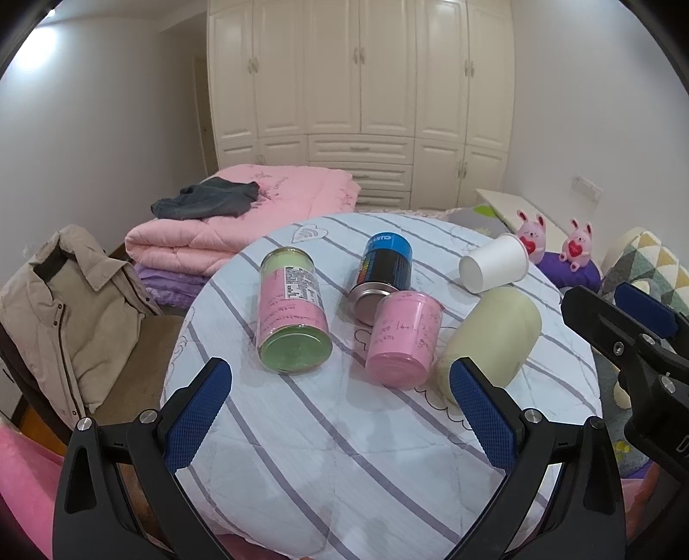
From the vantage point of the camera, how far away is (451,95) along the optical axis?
140.7cm

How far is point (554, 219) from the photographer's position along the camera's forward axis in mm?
1142

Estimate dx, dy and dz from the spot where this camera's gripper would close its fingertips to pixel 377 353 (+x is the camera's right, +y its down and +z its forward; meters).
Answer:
(0.030, 0.019, 0.069)

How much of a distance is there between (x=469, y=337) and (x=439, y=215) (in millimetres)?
1525

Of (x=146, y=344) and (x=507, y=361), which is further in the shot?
(x=146, y=344)

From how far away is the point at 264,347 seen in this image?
0.205 metres

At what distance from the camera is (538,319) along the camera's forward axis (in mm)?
193

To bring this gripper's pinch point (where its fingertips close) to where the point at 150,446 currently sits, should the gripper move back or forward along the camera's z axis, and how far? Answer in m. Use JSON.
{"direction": "back", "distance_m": 0.084}

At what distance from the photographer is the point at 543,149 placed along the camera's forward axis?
113.7 centimetres

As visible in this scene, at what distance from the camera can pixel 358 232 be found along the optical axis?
1.475 feet

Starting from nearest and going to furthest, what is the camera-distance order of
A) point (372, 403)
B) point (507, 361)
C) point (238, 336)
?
1. point (507, 361)
2. point (372, 403)
3. point (238, 336)

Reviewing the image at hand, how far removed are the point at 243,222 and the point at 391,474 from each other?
0.875m

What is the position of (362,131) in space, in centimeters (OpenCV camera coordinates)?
(17.0, -108.4, 167.3)

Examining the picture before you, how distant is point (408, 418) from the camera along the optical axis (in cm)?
19.4

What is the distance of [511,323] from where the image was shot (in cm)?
18.7

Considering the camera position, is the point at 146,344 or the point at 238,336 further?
the point at 146,344

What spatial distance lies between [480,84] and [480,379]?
213.4cm

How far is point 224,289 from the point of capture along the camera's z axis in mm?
335

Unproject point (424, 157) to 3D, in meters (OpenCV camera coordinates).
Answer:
(0.632, -0.920, 1.721)

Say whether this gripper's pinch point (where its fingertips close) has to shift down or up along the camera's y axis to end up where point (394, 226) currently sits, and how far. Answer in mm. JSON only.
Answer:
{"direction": "up", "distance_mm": 137}

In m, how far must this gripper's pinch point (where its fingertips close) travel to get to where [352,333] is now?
0.146

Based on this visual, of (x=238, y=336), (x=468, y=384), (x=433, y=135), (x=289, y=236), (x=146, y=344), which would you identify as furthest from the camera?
(x=433, y=135)

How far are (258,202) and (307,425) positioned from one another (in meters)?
1.000

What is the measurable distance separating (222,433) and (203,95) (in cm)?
386.3

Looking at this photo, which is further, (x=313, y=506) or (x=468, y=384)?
(x=313, y=506)

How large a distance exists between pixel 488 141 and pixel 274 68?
1.675 meters

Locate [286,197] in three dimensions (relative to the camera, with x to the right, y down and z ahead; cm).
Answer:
(-22.1, -36.3, 106.7)
